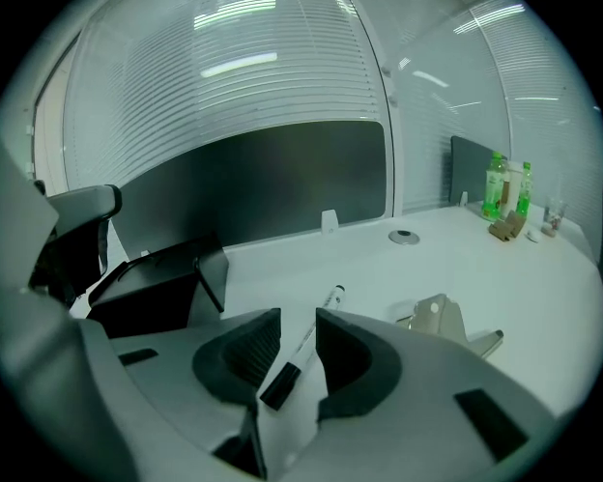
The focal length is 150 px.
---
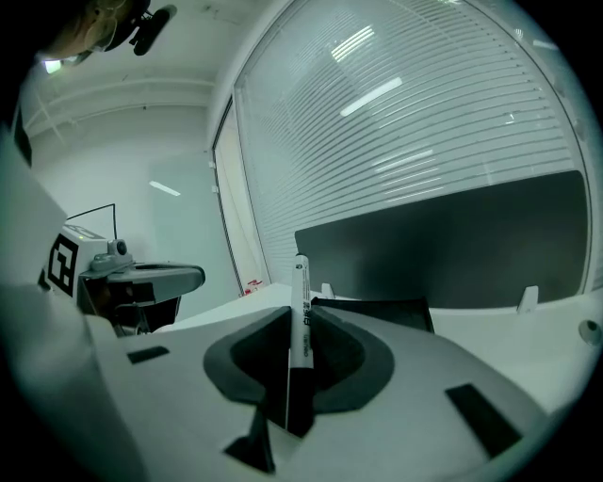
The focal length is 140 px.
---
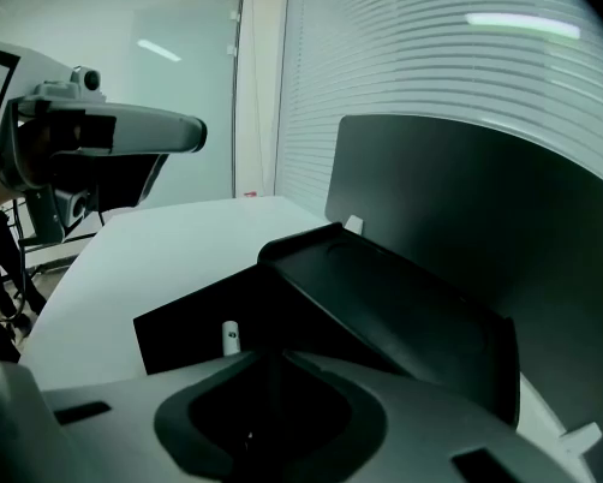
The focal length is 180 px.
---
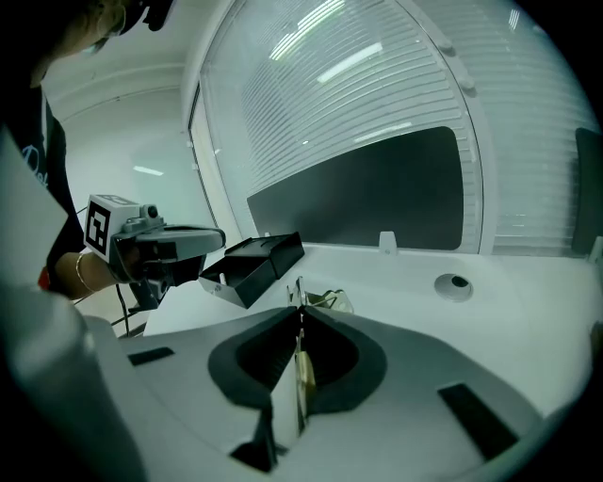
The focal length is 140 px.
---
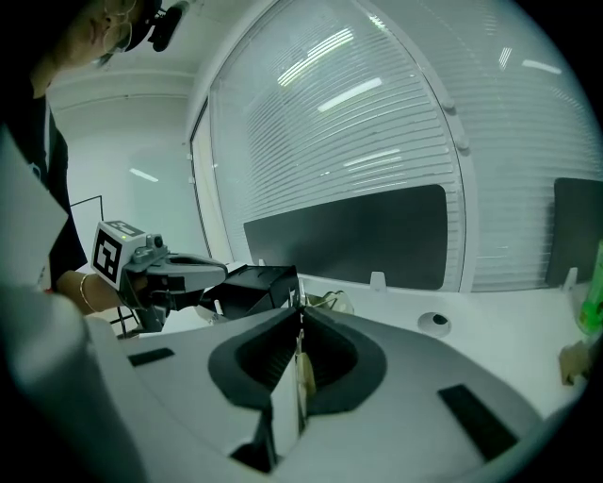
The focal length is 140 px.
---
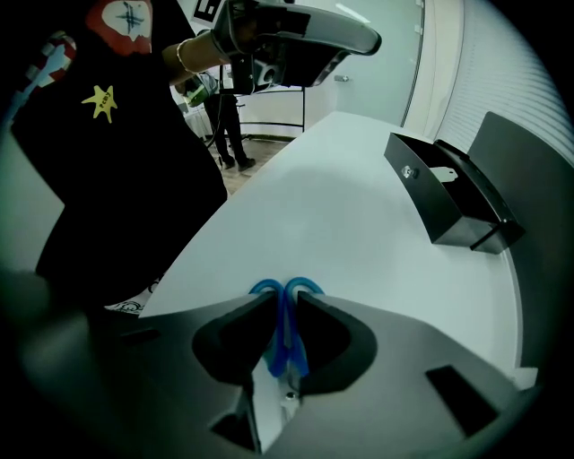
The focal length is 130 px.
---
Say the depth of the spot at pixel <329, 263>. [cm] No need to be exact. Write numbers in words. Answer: thirteen centimetres
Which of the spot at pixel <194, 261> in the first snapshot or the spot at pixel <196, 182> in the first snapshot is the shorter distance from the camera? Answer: the spot at pixel <194, 261> in the first snapshot
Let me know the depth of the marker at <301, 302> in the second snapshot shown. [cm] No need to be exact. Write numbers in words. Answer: twelve centimetres
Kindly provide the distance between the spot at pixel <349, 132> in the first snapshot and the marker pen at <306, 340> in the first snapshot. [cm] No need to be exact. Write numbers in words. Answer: thirty-eight centimetres
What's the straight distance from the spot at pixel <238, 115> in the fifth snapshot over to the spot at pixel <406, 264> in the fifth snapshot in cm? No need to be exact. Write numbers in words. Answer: one hundred three centimetres
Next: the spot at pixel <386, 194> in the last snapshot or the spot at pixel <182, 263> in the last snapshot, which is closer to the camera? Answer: the spot at pixel <182, 263> in the last snapshot
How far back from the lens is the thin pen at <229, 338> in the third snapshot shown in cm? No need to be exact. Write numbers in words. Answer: fourteen centimetres
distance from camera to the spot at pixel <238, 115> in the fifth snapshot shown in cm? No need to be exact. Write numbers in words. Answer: sixty-two centimetres
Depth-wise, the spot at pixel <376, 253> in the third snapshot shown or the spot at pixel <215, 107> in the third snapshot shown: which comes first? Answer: the spot at pixel <376, 253> in the third snapshot shown
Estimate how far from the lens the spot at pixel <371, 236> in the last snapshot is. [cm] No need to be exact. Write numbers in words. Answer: fourteen centimetres
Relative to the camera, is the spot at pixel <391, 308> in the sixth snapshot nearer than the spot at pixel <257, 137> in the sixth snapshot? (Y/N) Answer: Y
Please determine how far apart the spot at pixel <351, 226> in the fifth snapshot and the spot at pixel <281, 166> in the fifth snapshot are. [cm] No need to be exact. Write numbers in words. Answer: thirty-six centimetres
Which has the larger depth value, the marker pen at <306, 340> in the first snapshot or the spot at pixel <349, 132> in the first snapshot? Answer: the spot at pixel <349, 132> in the first snapshot
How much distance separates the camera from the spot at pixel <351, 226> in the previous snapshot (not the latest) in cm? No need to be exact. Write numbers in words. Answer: thirty-six centimetres
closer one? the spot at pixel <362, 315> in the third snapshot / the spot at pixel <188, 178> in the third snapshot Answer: the spot at pixel <362, 315> in the third snapshot
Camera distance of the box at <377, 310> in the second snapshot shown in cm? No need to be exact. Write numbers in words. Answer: twenty-three centimetres
